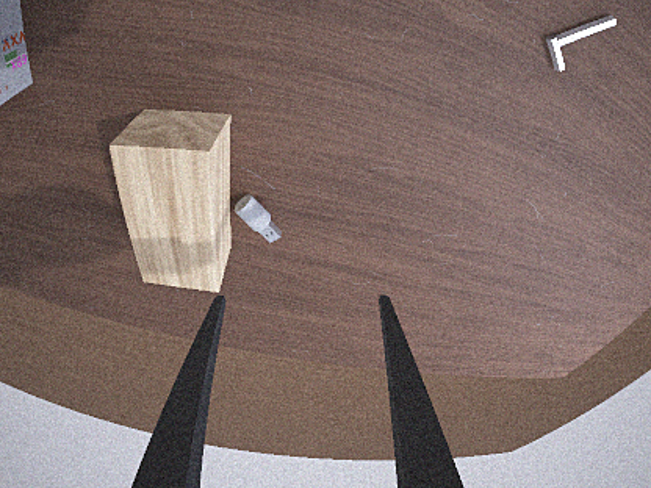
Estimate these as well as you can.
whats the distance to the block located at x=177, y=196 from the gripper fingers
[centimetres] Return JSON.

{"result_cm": 7.2}

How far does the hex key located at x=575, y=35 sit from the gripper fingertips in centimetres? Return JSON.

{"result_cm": 17.4}

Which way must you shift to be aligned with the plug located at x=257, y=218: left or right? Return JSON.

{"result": "left"}

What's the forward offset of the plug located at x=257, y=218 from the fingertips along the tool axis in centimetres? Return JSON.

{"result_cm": 6.5}

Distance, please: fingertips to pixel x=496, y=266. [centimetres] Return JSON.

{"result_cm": 16.5}

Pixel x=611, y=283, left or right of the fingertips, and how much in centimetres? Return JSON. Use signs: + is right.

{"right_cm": 26.7}

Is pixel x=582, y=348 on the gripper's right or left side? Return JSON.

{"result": "right"}

